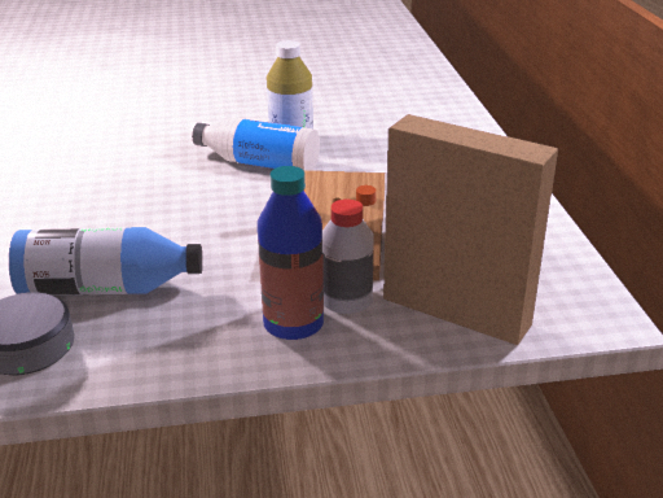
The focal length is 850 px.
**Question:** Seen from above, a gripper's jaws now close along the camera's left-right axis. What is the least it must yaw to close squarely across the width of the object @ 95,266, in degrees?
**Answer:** 89°.

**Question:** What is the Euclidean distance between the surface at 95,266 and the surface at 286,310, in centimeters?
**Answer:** 19.3 centimeters.

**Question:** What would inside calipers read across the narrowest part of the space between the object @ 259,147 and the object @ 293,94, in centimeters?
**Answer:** 1.0 centimeters.

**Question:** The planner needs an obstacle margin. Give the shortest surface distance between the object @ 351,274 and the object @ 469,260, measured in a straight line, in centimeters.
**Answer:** 1.0 centimeters.

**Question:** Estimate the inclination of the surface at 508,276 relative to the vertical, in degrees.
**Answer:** 0°.

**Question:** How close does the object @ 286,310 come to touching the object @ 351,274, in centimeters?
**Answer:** 0.8 centimeters.

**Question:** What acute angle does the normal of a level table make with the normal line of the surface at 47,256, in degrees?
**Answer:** 46°.

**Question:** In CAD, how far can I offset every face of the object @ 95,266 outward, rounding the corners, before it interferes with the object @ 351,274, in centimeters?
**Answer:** 11.9 centimeters.

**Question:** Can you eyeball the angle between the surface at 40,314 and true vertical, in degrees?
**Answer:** 90°.

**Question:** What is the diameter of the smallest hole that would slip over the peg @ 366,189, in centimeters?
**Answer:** 2.3 centimeters.

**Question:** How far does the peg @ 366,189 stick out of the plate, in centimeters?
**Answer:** 1.5 centimeters.

